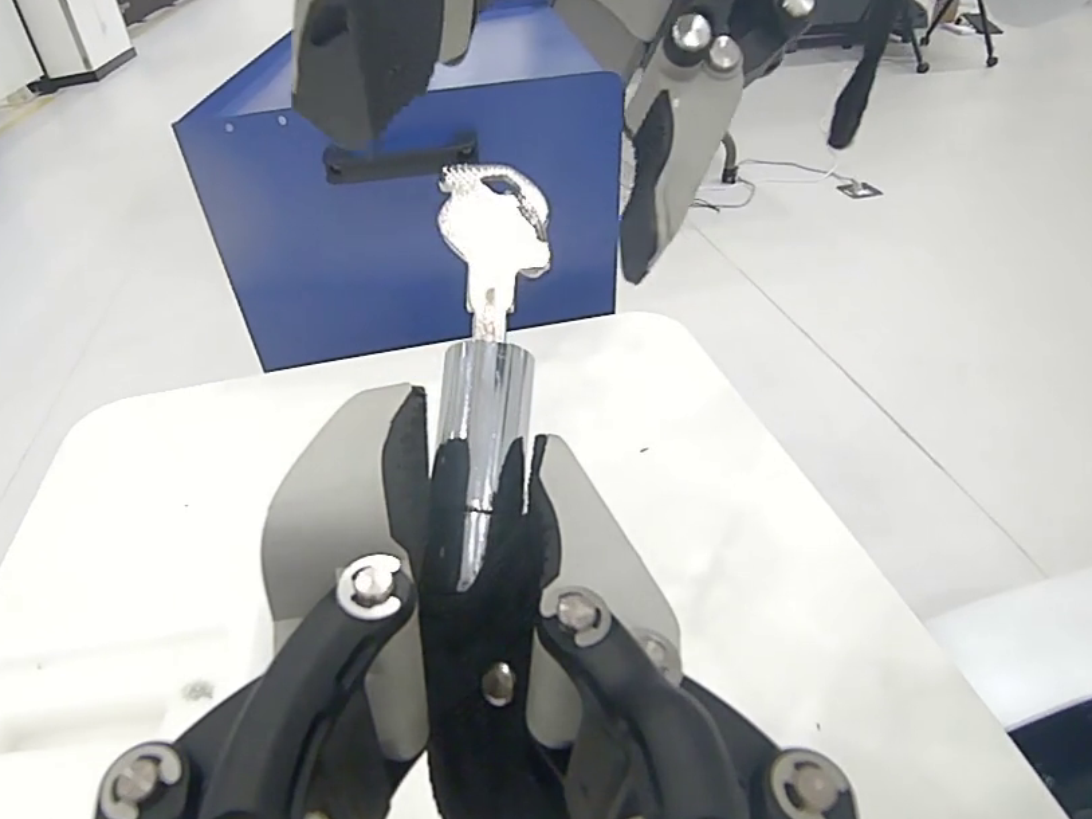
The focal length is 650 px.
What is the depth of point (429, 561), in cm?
11.4
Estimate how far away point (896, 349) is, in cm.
159.7
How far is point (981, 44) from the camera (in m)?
3.669
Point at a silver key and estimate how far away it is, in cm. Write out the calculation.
Position in the image: (495, 231)
Edge pixels: (457, 254), (549, 249)
Apparent size = √((549 − 457)² + (254 − 249)²) = 92 px
Real size ≈ 2.1 cm
Depth = focal length × real size ÷ apparent size = 650 × 2.1 ÷ 92 = 14.8 cm
